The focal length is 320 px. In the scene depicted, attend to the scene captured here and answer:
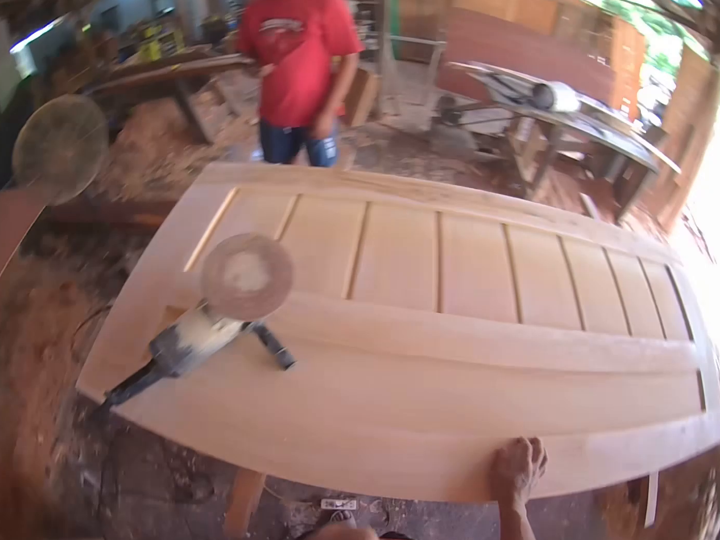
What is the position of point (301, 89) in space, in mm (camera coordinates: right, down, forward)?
(-240, -790, 1208)

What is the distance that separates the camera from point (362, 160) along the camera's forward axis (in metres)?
2.70

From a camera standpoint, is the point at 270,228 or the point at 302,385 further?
the point at 270,228

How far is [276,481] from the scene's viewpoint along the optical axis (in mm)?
1125

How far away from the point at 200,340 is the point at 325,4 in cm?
132.0

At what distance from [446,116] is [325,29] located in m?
2.01

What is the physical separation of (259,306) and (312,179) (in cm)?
57.5

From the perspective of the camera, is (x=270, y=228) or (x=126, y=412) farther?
(x=270, y=228)

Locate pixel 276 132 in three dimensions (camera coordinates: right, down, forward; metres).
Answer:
(-0.400, -0.686, 1.433)

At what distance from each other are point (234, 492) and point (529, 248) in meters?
1.00

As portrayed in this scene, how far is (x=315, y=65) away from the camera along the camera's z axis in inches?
45.23

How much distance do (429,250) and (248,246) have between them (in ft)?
1.54

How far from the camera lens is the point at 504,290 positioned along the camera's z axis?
0.77m

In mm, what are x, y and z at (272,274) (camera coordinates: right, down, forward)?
(-160, 9, 567)

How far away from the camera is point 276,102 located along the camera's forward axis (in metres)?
1.27

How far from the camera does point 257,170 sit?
38.89 inches

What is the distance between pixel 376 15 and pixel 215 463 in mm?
3308

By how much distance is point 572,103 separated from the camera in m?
1.65

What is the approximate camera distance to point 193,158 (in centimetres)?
249.1

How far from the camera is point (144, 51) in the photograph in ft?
8.83
